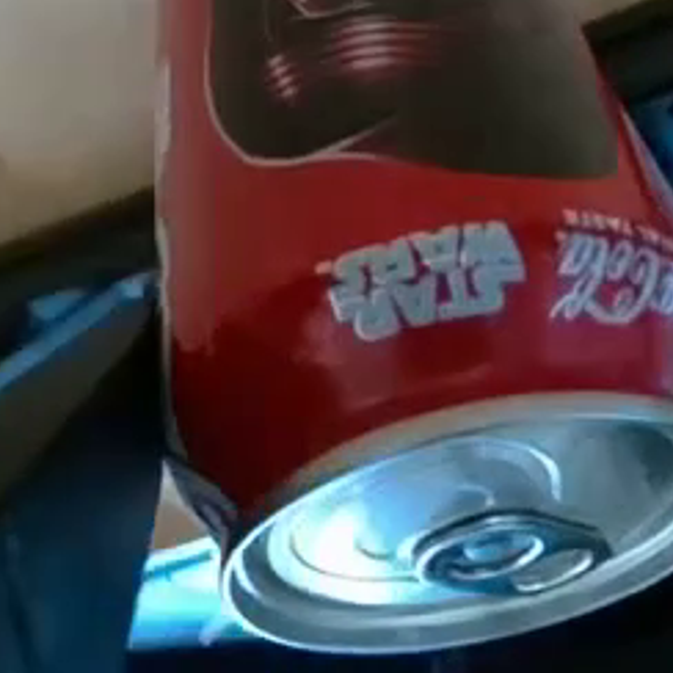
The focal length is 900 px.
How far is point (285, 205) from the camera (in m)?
0.087
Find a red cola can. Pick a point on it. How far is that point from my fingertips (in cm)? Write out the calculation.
Where the fingertips would meet: at (439, 362), depth: about 10.9 cm
Red cola can: at (448, 359), depth: about 7.6 cm
Ahead = object depth - fingertip depth = 7.6 - 10.9 = -3.3 cm
Right of the fingertips: about -0.2 cm
Down from the fingertips: about -0.6 cm
Total distance = sqrt(ahead^2 + right^2 + down^2) = sqrt((-3.3)^2 + (-0.2)^2 + (-0.6)^2) = 3.4 cm
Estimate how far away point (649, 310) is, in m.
0.082
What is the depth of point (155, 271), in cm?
20.6
